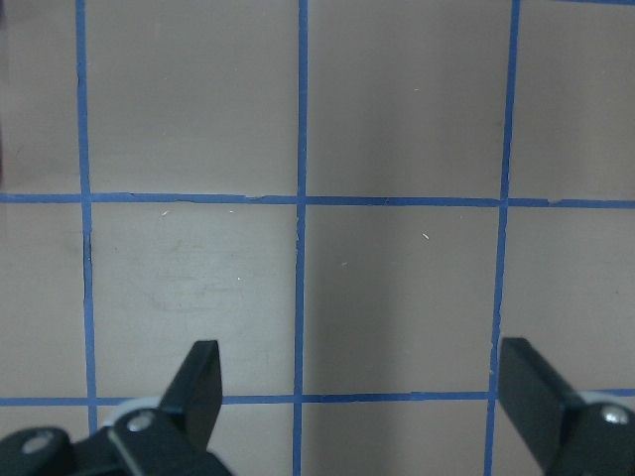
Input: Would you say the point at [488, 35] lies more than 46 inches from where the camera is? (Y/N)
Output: N.
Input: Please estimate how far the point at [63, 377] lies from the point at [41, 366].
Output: 28 millimeters.
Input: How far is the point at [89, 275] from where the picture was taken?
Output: 523 millimeters.
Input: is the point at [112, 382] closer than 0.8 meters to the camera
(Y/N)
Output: Y.
